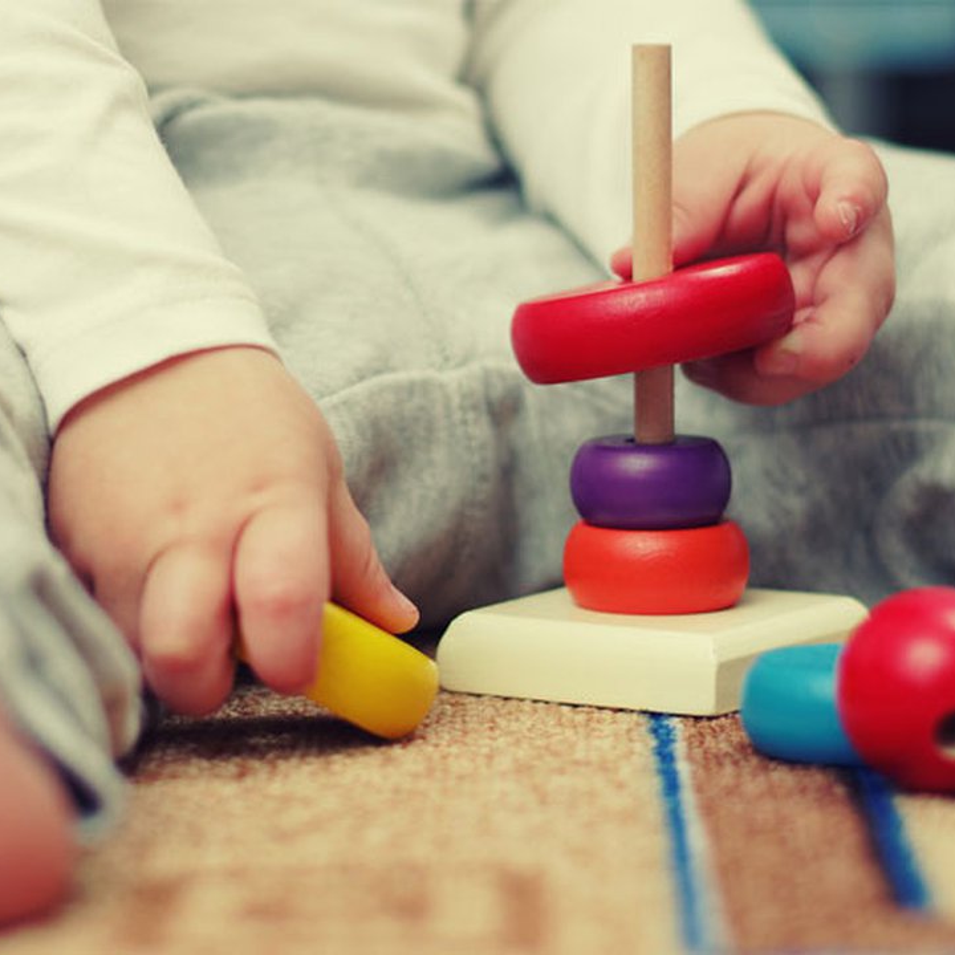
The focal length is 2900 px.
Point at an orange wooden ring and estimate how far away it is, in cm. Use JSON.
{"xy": [657, 568], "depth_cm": 66.4}
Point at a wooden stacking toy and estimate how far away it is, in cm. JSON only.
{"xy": [646, 484], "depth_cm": 66.8}
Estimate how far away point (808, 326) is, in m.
0.676
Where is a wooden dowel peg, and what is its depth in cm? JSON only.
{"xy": [651, 222], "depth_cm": 66.0}
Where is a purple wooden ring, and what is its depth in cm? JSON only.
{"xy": [650, 483], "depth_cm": 66.7}
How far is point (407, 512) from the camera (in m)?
0.688
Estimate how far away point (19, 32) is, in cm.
65.4
